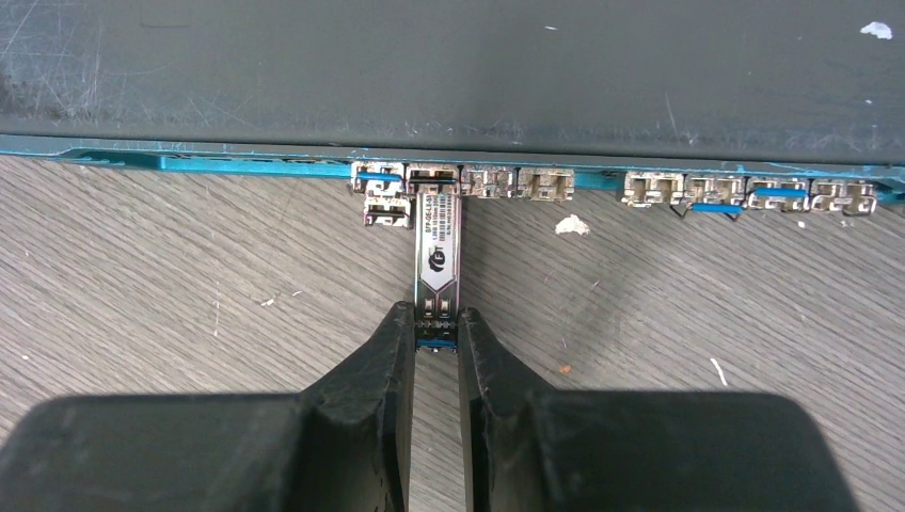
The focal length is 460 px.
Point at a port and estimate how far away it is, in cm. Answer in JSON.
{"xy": [544, 181], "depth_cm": 11.6}
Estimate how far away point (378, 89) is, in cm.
10.7
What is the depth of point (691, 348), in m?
0.145
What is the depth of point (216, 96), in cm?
11.0
